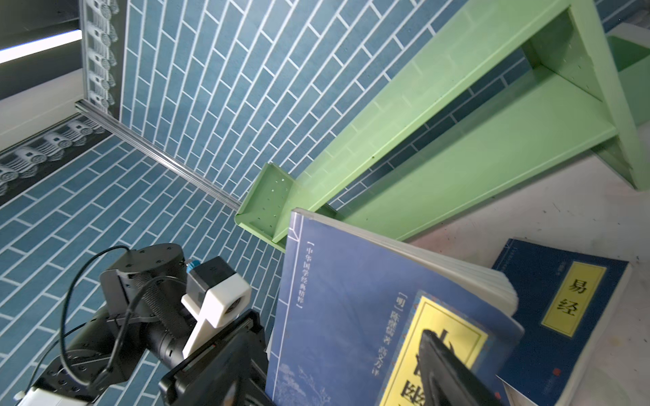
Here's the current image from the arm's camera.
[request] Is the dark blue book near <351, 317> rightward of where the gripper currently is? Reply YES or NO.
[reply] YES
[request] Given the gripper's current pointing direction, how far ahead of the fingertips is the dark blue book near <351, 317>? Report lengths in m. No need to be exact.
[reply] 0.03 metres
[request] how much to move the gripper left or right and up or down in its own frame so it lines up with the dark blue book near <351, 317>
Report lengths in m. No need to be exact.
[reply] right by 0.01 metres, then down by 0.03 metres
